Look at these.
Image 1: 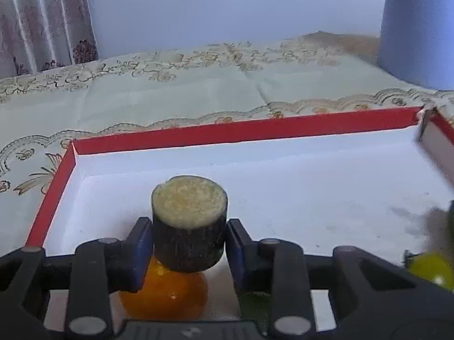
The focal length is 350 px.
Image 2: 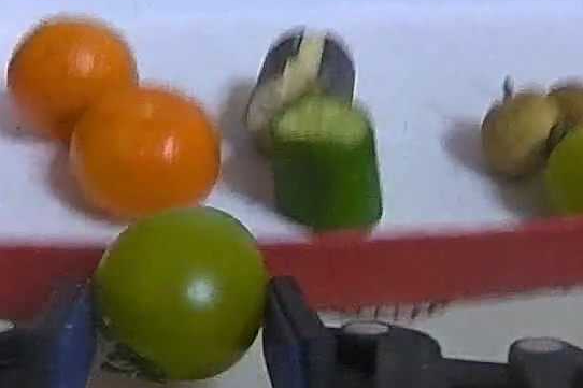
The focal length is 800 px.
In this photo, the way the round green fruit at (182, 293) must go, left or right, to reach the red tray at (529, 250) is right.
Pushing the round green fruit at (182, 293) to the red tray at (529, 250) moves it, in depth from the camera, farther
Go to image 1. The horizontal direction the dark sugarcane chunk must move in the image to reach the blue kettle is right.
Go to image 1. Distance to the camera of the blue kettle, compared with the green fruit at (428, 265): farther.
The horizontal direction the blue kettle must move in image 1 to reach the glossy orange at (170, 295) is left.
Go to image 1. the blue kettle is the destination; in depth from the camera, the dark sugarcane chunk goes farther
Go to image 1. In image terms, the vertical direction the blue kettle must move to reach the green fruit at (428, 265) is down.
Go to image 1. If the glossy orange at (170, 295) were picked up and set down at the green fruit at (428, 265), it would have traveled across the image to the right.
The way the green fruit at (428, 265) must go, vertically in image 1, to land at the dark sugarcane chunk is up.
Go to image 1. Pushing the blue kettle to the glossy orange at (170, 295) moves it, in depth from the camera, closer
